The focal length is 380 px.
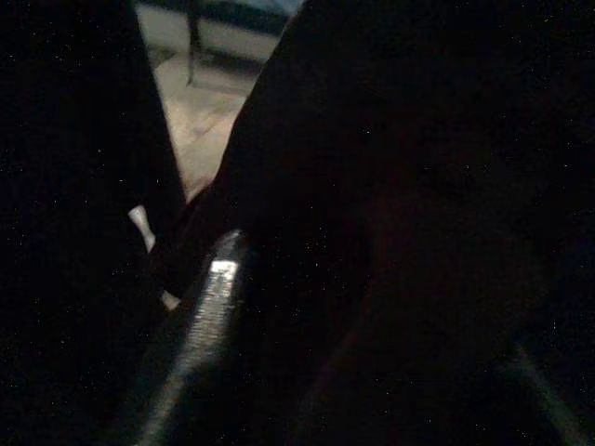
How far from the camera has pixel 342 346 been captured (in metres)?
0.063

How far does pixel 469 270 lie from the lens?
2.55 inches

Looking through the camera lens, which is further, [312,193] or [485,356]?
[312,193]

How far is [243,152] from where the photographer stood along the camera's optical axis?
95 millimetres

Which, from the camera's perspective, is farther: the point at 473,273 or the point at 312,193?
the point at 312,193

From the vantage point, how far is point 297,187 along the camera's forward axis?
0.090 meters

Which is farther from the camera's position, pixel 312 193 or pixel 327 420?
pixel 312 193

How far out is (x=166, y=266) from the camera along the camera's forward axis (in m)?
0.115

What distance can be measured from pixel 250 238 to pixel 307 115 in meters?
0.031

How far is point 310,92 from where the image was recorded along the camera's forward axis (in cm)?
8.6

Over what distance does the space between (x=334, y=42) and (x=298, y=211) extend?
4.2 cm

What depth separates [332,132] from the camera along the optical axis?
0.281ft

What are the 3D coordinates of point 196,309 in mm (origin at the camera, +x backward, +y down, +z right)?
(-61, 15, -17)

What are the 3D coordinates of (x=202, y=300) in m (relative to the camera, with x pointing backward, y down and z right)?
(-0.063, 0.014, -0.016)

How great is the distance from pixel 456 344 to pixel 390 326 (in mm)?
10

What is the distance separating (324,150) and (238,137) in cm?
2.4

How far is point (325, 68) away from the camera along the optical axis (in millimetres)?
85

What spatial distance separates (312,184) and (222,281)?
0.136 ft

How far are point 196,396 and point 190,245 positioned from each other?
0.063m

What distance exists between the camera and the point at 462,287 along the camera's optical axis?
6.4 cm

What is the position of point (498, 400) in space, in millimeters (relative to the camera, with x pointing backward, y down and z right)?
(-56, 28, 31)
